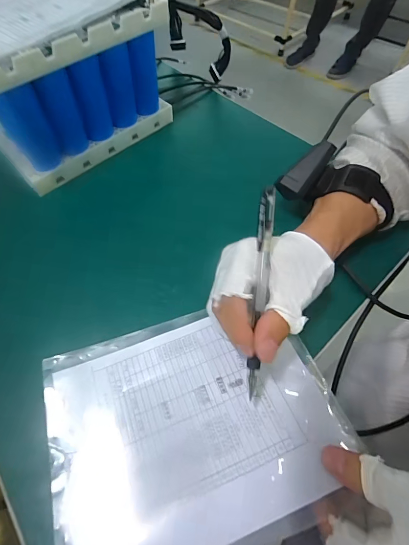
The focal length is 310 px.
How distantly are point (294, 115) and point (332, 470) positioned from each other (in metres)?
1.752

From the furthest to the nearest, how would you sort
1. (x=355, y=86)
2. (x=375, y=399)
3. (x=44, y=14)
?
(x=355, y=86)
(x=375, y=399)
(x=44, y=14)

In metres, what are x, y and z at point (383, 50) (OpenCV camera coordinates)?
(0.983, -1.245, 1.653)

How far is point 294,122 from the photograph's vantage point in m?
1.634

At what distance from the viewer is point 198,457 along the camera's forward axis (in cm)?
26.4

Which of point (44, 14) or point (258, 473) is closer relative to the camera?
point (258, 473)

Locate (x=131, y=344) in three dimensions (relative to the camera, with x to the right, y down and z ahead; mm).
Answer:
(-71, 64, 297)

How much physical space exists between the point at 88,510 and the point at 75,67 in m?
0.402

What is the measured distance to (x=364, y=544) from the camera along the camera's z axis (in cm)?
23.9

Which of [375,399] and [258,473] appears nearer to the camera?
[258,473]

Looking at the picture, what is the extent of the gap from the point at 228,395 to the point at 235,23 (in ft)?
7.245

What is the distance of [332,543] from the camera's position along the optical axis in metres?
0.242

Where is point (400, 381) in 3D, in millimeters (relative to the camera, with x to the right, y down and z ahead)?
(212, 113, 388)

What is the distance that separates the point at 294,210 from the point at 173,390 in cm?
24.4

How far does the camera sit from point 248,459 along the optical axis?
0.265 meters

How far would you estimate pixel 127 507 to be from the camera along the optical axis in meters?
0.244

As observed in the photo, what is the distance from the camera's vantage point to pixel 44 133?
32.7 cm

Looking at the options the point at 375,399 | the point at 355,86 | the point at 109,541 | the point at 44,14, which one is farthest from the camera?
the point at 355,86

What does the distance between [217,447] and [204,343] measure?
0.079 meters

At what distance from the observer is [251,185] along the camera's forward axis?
1.375ft

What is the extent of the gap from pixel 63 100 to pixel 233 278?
0.286m

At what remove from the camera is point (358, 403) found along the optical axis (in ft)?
1.342
